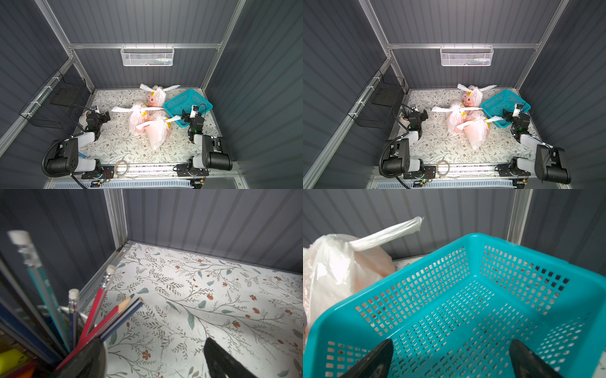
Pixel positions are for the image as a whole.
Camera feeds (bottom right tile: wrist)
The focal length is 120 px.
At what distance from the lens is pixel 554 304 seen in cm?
21.1

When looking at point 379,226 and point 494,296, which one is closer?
point 494,296

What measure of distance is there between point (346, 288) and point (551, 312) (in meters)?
0.375

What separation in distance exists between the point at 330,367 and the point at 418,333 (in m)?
0.125

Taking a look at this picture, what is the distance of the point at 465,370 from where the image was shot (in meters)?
0.199

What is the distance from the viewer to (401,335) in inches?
9.87

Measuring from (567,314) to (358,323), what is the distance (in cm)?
35.0

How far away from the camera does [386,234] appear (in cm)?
24.9

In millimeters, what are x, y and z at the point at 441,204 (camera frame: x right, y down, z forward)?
(-43, -241, 380)

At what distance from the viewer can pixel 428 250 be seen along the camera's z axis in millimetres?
484

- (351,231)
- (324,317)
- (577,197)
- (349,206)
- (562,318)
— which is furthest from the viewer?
(351,231)

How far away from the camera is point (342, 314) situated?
0.191m

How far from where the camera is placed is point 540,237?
36.3 cm

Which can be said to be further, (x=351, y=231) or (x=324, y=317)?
(x=351, y=231)

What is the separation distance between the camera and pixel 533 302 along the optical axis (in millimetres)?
239

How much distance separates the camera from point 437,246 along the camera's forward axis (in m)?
0.477

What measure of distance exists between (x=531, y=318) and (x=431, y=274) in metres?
0.218

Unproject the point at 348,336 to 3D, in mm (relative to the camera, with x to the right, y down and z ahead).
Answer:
(-172, 80, 194)

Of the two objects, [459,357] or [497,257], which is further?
[497,257]

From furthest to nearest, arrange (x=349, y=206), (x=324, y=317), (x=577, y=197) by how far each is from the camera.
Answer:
(x=349, y=206), (x=577, y=197), (x=324, y=317)

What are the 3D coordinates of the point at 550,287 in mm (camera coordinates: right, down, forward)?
(162, 5, 207)

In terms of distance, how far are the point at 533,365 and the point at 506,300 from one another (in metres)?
0.212

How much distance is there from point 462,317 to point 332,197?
1.646 ft
